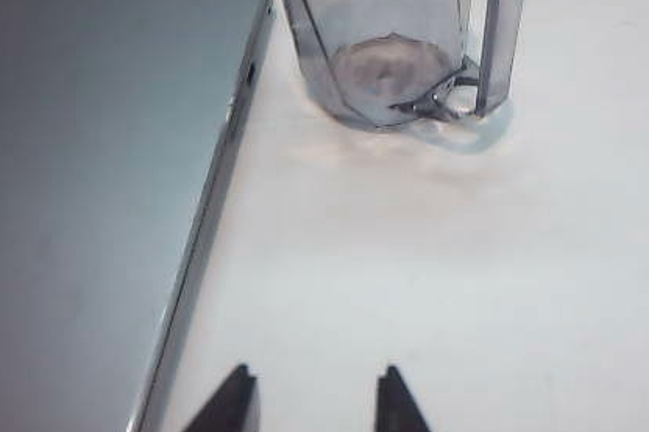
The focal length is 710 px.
**Question:** What's the approach distance from the fingertips to the laptop at (x=33, y=181) in inches?
**Answer:** 5.7 in

**Question:** How far left or right of the fingertips is the laptop at (x=33, y=181) in inches?
**Answer:** left: 4.8 in

